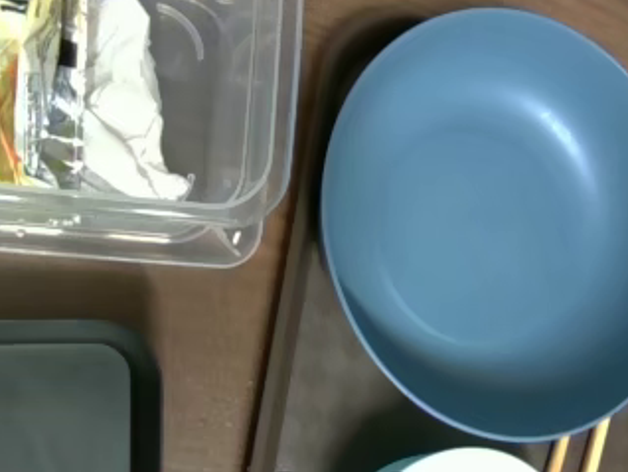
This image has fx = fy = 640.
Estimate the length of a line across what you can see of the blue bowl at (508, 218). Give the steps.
Actual size ~ 20.2 cm
Edge pixels: (410, 30), (603, 415)
Apparent size = sqrt((603 - 410)**2 + (415 - 30)**2) = 431 px
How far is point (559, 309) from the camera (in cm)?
34.8
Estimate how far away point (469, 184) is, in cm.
34.0
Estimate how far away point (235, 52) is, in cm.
30.2
